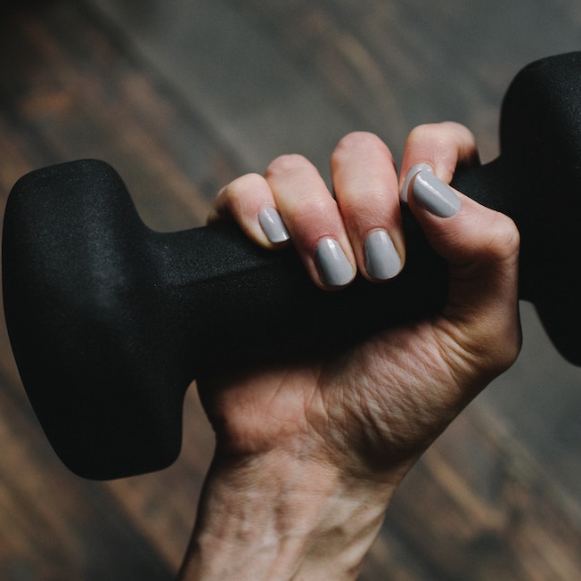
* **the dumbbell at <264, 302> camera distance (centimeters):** 28.2
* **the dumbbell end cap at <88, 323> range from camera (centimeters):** 25.5
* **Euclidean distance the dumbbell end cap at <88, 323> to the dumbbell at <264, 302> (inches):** 2.0
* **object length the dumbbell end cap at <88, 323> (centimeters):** 8.2
